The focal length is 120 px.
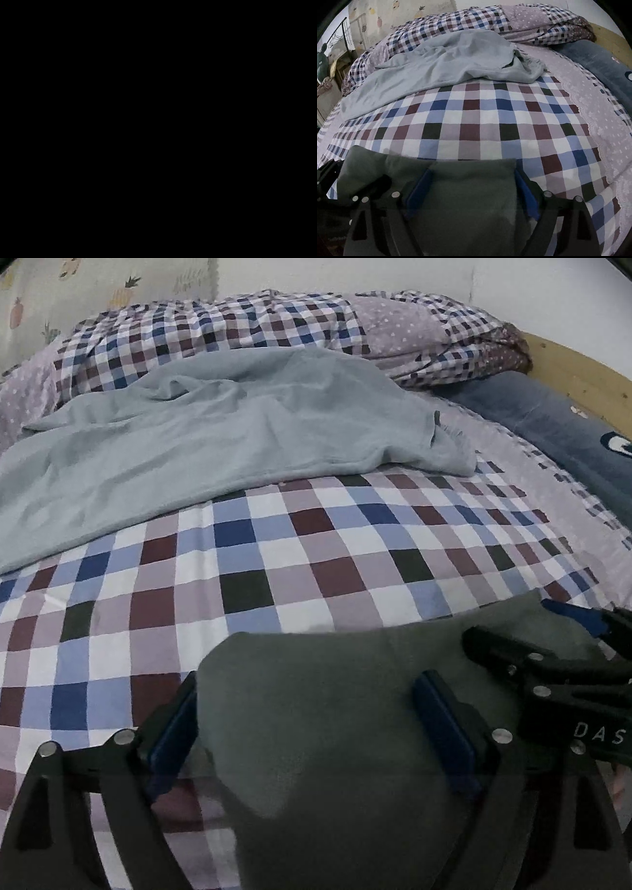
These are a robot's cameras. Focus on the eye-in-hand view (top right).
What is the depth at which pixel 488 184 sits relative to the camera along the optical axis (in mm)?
111

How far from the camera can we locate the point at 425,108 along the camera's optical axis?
0.178m

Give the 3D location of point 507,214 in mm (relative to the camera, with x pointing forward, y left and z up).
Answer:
(90, -32, -71)

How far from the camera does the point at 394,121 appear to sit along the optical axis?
0.564ft

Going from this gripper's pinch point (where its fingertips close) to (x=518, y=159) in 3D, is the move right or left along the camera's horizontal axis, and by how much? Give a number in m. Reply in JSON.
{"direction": "right", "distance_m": 0.050}

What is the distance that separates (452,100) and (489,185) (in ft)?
0.443

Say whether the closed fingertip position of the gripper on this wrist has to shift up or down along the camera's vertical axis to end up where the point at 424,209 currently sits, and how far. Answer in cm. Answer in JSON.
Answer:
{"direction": "down", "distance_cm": 3.5}

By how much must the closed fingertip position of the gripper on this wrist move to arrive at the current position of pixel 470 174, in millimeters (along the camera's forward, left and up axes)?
(-11, 3, -2)

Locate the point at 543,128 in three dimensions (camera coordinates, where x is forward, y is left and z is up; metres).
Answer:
(0.147, -0.099, 0.012)

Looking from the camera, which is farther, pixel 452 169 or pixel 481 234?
pixel 452 169

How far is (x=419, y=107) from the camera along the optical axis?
18.1cm

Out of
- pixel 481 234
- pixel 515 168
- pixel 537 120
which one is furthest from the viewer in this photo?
pixel 537 120

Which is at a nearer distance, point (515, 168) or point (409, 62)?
point (515, 168)

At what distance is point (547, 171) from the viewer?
11.2cm

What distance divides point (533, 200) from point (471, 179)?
2.55 inches

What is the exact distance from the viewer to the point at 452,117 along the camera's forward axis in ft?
0.532

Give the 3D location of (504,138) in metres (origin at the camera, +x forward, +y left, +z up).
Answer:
(0.142, -0.038, -0.002)

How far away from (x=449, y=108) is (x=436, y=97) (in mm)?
39

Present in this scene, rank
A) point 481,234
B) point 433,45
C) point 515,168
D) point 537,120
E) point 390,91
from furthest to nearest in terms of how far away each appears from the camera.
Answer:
point 433,45 → point 390,91 → point 537,120 → point 515,168 → point 481,234

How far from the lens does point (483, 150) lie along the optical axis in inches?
5.25

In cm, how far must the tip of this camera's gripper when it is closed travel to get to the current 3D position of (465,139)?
3.6

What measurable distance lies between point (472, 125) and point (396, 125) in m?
0.121

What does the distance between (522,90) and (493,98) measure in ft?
0.216

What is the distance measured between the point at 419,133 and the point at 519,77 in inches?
7.94

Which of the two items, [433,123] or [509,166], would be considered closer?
[509,166]

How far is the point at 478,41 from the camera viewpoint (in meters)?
0.269

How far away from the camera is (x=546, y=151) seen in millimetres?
127
